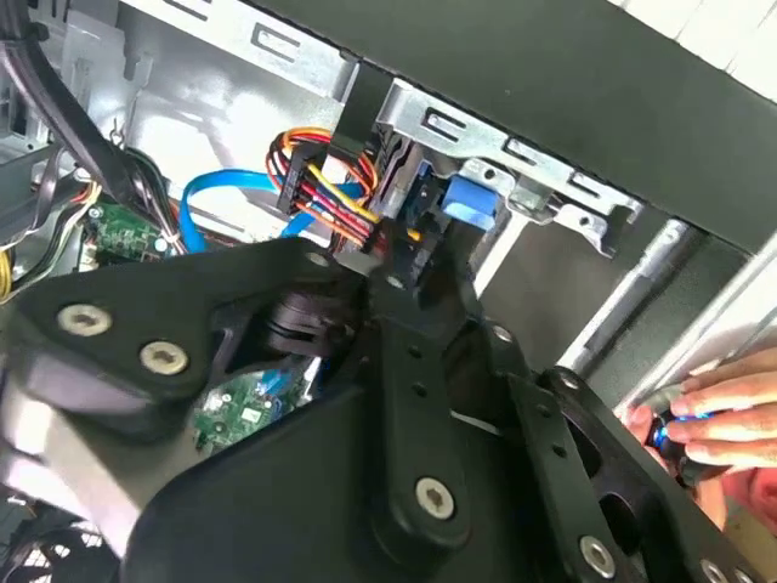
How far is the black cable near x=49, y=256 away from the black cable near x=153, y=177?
Close to 13.3 centimeters.
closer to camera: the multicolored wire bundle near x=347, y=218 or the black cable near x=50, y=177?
Going with the multicolored wire bundle.
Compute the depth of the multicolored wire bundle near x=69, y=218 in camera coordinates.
The camera is 29.1 centimeters from the multicolored wire bundle near x=69, y=218.
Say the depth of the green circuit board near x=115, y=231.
Roughly 30.4 centimeters from the viewpoint.
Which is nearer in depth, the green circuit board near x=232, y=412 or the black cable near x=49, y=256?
The black cable.
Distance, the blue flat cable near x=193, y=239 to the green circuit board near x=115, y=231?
Just about 18.5 centimeters.
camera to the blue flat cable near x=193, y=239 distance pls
That's 15.6 centimeters.
